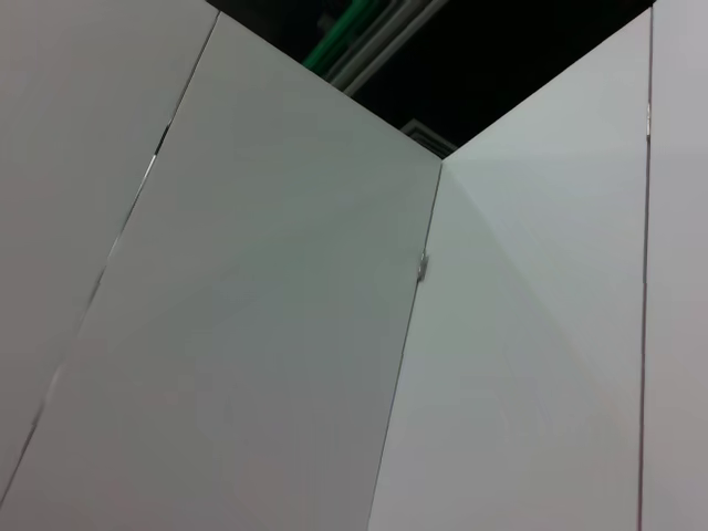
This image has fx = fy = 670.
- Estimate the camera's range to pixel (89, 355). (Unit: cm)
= 67.1
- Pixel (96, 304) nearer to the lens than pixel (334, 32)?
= yes
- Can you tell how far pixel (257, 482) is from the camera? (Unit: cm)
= 72.2
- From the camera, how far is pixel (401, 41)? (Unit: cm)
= 232.4
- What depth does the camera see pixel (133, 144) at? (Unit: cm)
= 75.9
